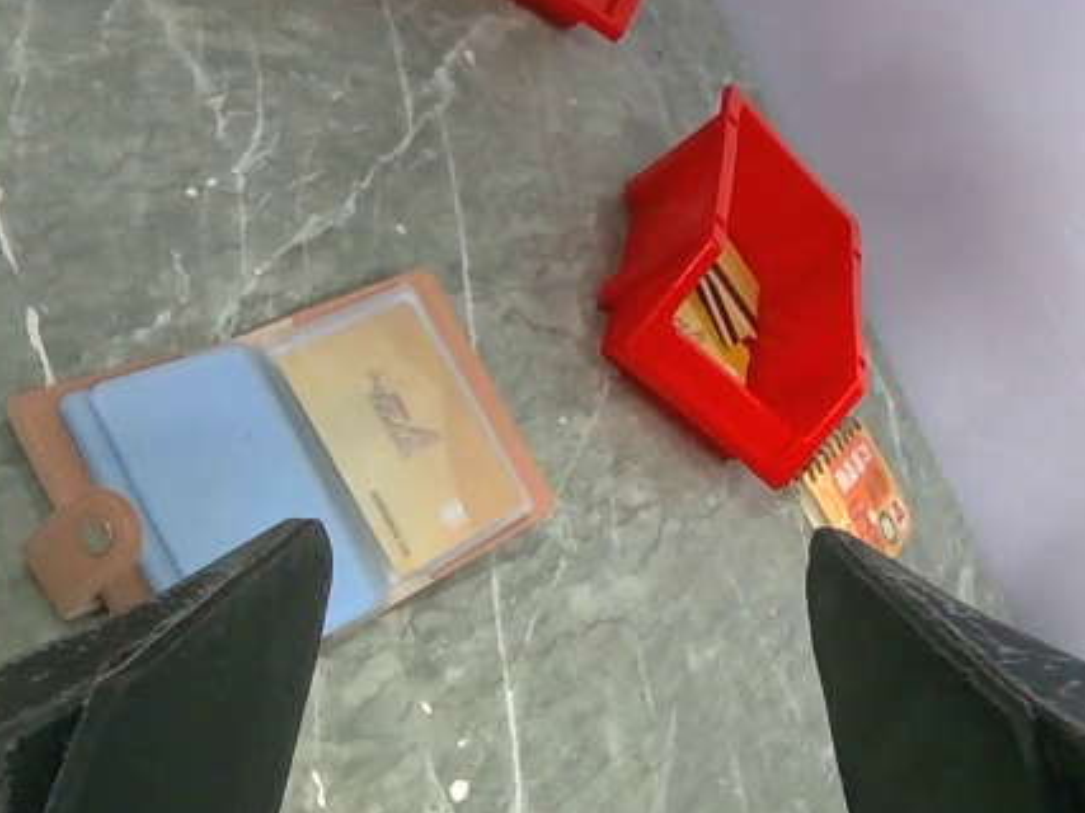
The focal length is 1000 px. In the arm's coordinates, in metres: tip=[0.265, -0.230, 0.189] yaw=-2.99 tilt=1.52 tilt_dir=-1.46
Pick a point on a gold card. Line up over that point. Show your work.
Gold card: at (405, 430)
Spot straight below the gripper: (114, 792)
Offset right in the image: about 0.052 m
Offset up in the image: about 0.126 m
Image right, in the arm's axes = (cos(yaw), sin(yaw)) = (cos(-2.99), sin(-2.99)) = (-0.989, -0.151)
Image up, in the arm's axes = (-sin(yaw), cos(yaw)) = (0.151, -0.989)
Move = offset right * image right + offset up * image up = 0.052 * (-0.989, -0.151) + 0.126 * (0.151, -0.989) = (-0.032, -0.132) m
New position = tip + move = (0.265, -0.230) + (-0.032, -0.132) = (0.233, -0.362) m
Distance to move = sqrt((-0.032)^2 + (-0.132)^2) = 0.136 m
Lined up already (within 0.02 m)? 0.136 >= 0.02, so no
